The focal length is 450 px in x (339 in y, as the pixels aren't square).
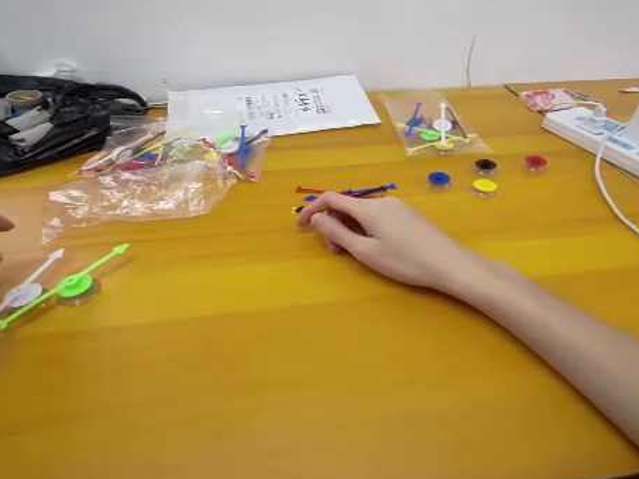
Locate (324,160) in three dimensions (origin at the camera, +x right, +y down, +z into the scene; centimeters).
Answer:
(0.6, -11.7, 50.5)

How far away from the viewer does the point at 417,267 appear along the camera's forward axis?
0.337 m

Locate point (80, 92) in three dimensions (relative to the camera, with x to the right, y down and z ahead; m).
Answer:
(-0.316, -0.252, 0.563)

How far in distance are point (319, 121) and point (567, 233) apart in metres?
0.342

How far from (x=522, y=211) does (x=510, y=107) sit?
0.275 metres

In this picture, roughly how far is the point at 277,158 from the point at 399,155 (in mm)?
142

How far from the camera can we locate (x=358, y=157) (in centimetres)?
50.6

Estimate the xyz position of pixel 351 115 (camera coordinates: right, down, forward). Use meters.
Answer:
(0.044, -0.218, 0.575)

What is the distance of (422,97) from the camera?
567mm

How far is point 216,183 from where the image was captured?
1.498 ft

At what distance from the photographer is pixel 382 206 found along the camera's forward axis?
0.359 m

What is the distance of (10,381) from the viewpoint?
0.339 meters

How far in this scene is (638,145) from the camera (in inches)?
18.71

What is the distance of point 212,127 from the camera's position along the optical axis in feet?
1.836

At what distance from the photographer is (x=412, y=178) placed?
1.566 feet
